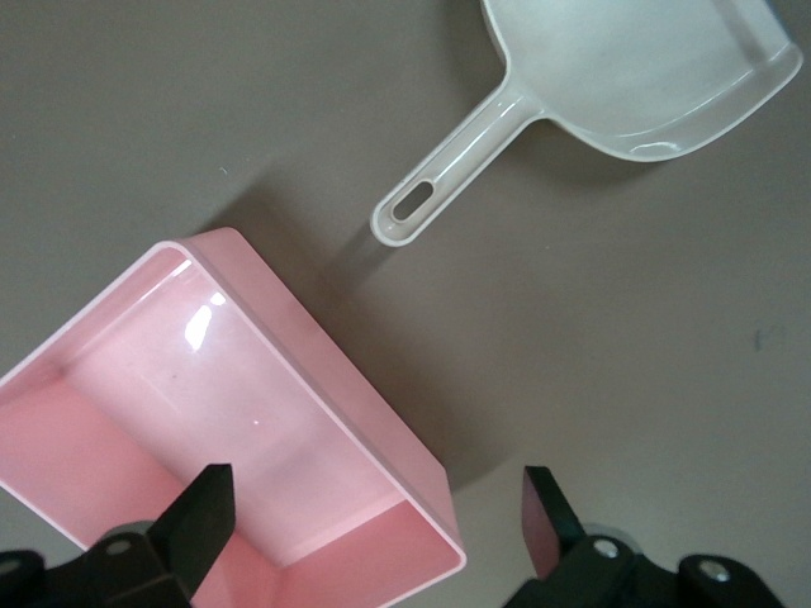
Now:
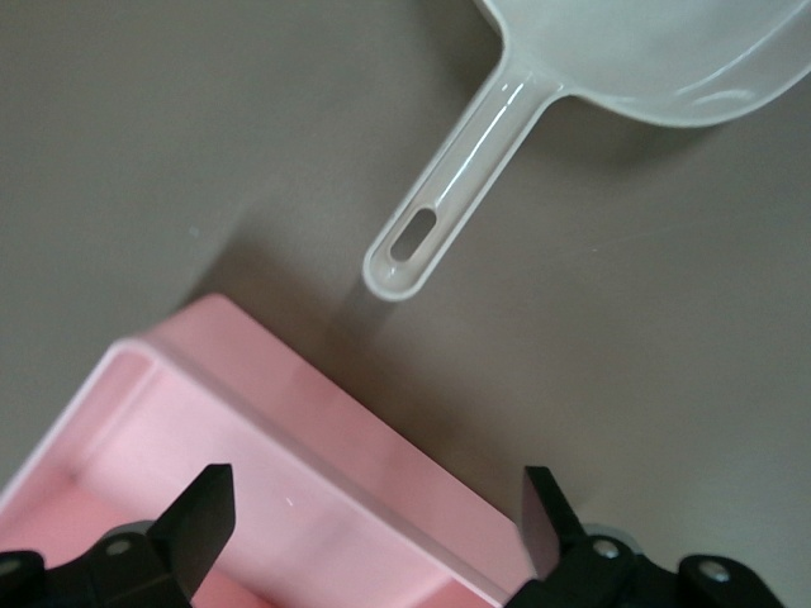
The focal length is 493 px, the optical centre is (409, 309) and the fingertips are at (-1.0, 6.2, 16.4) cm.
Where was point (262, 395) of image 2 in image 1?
[265, 313]
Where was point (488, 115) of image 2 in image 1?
[484, 122]
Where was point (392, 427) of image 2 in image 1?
[355, 366]
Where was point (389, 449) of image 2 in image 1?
[354, 381]
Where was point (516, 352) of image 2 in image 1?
[471, 320]
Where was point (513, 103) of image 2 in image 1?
[504, 116]
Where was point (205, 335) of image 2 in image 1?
[224, 254]
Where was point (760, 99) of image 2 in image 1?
[684, 150]
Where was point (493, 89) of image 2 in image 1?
[491, 103]
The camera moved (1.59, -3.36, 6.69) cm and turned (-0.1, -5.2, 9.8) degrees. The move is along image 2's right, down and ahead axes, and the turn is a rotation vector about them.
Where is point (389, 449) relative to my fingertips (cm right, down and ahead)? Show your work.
Same point in image 1: (354, 381)
Lens distortion: small
With the camera's turn undone = (354, 381) rotated by (0.1, 5.2, -9.8) degrees = (412, 384)
Disparity in y = 384 - 449 = -65 px
Pixels from centre = 384 - 309 = 75 px
Depth = (focal length · move down - pixels from centre · move ahead) / disparity = (493 · (-3.36) - 75 · 6.69) / (-65) = (-1656.48 - 501.75) / (-65) = -2158.23 / (-65) = 33.2 cm
Right of the camera = (x - centre x) · depth / focal length = (389 - 409) · 33.2 / 493 = -1.3 cm
Down from the camera = (y - centre y) · depth / focal length = (449 - 309) · 33.2 / 493 = 9.4 cm
Offset = (right, down, depth) - fingertips = (-1.3, 9.4, 33.2) - (-1.0, 6.2, 16.4) = (-0.3, 3.2, 16.8) cm
If I closed now, would that point be between the fingertips? no
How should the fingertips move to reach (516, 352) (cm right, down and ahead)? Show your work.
Same point in image 1: (471, 320)
Lens distortion: small
With the camera's turn undone = (471, 320) rotated by (0.1, 5.2, -9.8) degrees = (518, 305)
Disparity in y = 305 - 352 = -47 px
Pixels from centre = 305 - 309 = -4 px
Depth = (focal length · move down - pixels from centre · move ahead) / disparity = (493 · (-3.36) - (-4) · 6.69) / (-47) = (-1656.48 - (-26.76)) / (-47) = -1629.72 / (-47) = 34.7 cm
Right of the camera = (x - centre x) · depth / focal length = (516 - 409) · 34.7 / 493 = 7.5 cm
Down from the camera = (y - centre y) · depth / focal length = (352 - 309) · 34.7 / 493 = 3.0 cm
Offset = (right, down, depth) - fingertips = (7.5, 3.0, 34.7) - (-1.0, 6.2, 16.4) = (8.5, -3.2, 18.3) cm
If I closed now, would that point be between the fingertips? no
